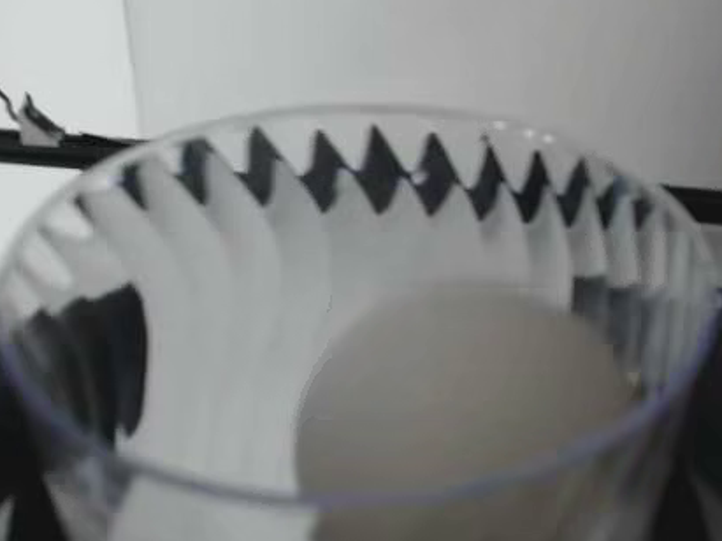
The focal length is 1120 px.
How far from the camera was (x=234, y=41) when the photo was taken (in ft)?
2.746

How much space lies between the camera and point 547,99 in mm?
840

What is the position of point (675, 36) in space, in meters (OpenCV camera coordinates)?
(0.233, -0.174, 0.827)

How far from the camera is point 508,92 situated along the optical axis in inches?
33.14

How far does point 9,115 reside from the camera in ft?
2.688

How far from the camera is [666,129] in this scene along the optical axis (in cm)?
83.9

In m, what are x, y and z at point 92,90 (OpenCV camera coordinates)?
(-0.204, -0.137, 0.849)

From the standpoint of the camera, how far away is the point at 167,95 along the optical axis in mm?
849

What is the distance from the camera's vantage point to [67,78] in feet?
2.782

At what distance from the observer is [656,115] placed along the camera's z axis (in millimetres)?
838

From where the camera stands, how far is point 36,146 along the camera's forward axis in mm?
840
